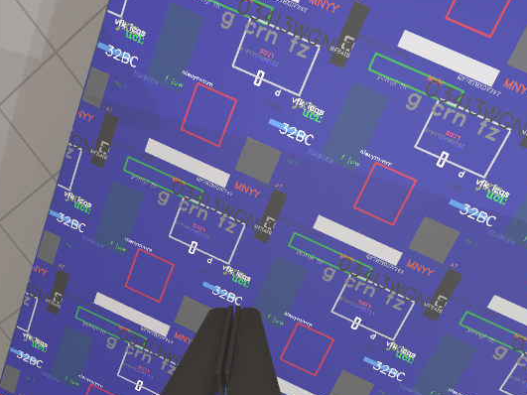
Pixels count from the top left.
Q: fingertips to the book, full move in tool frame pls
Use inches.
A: Right 1.1 in, then up 0.5 in, then forward 1.5 in.
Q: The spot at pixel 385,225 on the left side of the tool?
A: No.
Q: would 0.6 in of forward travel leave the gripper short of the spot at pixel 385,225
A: Yes.
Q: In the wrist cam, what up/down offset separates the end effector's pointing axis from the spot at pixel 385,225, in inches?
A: Up 0.2 in.
